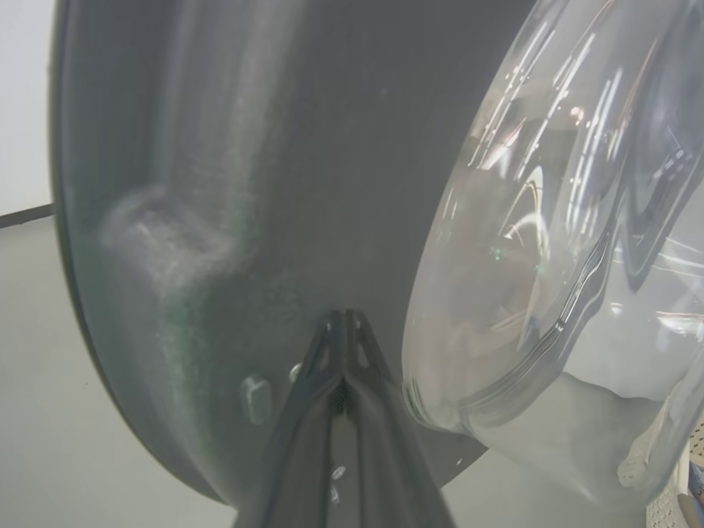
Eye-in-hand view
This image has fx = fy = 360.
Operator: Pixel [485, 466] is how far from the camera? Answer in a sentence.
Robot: Relative to the camera, pixel [485, 466] sits at a depth of 526 millimetres.
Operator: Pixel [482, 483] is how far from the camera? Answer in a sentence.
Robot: Relative to the camera, pixel [482, 483] sits at a depth of 510 millimetres.
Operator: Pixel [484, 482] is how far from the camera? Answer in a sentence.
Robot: Relative to the camera, pixel [484, 482] sits at a depth of 510 millimetres.
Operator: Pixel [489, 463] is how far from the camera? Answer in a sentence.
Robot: Relative to the camera, pixel [489, 463] sits at a depth of 528 millimetres.
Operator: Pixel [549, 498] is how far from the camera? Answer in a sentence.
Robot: Relative to the camera, pixel [549, 498] sits at a depth of 488 millimetres.
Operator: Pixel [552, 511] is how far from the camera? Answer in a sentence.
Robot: Relative to the camera, pixel [552, 511] sits at a depth of 477 millimetres.
